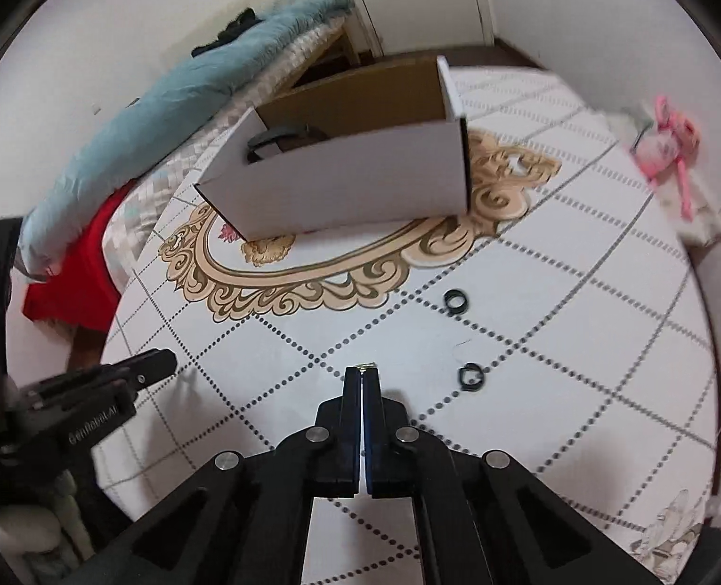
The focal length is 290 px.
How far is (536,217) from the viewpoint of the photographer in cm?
15.7

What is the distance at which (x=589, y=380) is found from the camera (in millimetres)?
105

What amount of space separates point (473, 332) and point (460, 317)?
0.011 meters

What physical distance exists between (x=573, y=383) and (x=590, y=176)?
0.526 ft

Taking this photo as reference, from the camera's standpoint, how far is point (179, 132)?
0.411m

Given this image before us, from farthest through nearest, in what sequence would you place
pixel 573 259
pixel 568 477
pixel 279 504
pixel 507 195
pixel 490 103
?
pixel 490 103
pixel 507 195
pixel 573 259
pixel 568 477
pixel 279 504

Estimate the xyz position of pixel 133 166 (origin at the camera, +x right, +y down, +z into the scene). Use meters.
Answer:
(-0.396, -0.226, 0.357)

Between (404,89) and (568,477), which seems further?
(404,89)

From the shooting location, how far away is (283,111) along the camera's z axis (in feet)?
0.741

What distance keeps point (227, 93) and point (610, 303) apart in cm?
73.1

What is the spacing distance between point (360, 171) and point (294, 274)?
8.2cm

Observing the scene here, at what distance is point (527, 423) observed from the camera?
0.354 ft

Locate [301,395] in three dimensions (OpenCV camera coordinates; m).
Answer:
(-0.033, 0.056, 0.150)

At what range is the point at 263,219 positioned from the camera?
0.200 m

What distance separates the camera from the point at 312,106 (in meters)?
0.221

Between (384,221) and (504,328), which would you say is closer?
(504,328)

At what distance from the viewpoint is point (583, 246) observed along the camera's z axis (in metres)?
0.137

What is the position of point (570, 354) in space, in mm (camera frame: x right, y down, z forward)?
(105, 30, 115)

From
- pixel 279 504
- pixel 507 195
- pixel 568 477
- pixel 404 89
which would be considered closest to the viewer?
pixel 279 504

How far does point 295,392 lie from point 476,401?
0.095 meters

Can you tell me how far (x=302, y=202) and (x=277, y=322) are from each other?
79 mm

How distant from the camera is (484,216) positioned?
169mm

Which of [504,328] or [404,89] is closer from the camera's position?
[504,328]
